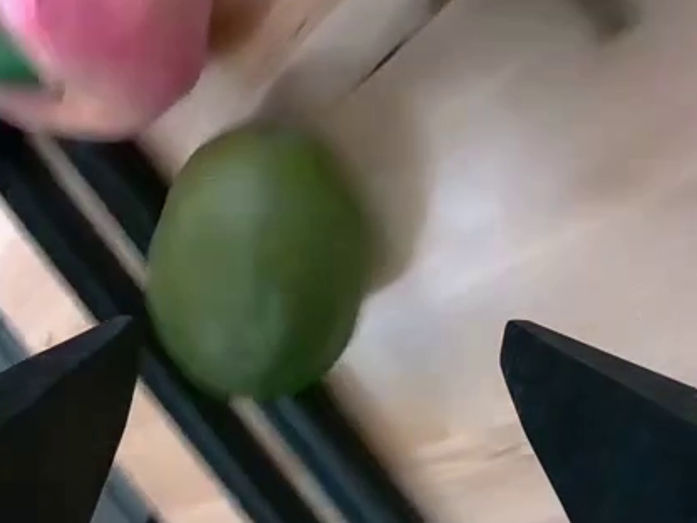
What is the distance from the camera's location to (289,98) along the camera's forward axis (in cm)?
17.0

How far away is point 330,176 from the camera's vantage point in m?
0.155

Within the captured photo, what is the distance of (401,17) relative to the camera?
0.146 meters

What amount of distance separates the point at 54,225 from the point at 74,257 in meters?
0.016

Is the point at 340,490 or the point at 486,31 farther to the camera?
the point at 340,490

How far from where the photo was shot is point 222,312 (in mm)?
153

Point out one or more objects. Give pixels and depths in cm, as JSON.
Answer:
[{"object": "green fruit", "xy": [253, 264], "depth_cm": 14.7}, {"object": "pink peach", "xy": [87, 20], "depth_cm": 11.3}]

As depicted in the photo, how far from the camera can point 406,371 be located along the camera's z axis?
19.6 centimetres

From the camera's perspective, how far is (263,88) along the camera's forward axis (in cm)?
17.2

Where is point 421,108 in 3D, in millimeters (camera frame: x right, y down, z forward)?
(20, -43, 154)

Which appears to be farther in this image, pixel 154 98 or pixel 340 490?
pixel 340 490

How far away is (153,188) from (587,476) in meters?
0.169

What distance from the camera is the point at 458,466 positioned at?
8.05 inches

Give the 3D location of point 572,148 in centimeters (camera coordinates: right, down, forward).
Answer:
(5.6, -2.9, 14.3)

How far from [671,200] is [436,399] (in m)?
0.097

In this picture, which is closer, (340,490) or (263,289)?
(263,289)

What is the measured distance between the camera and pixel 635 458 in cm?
7.8

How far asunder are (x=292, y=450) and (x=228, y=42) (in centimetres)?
15.9
